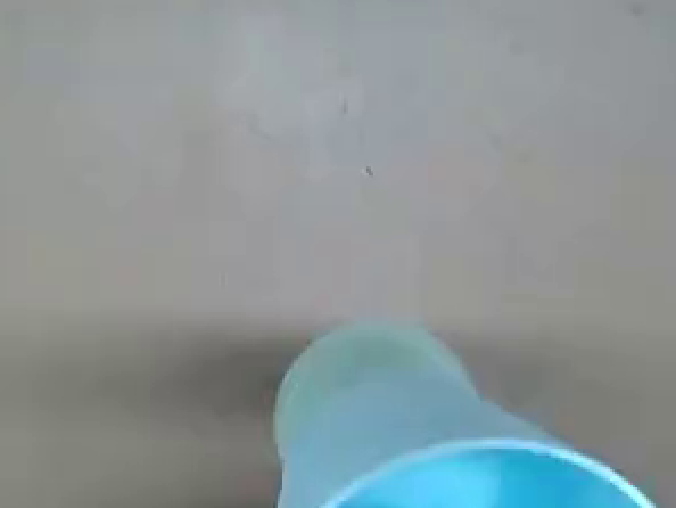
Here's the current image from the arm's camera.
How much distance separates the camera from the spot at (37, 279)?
31.3 centimeters
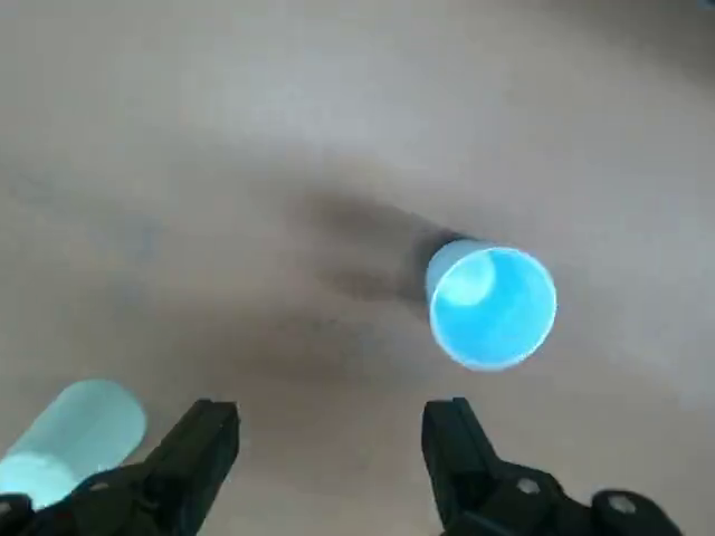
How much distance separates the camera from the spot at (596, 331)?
35.7 centimeters
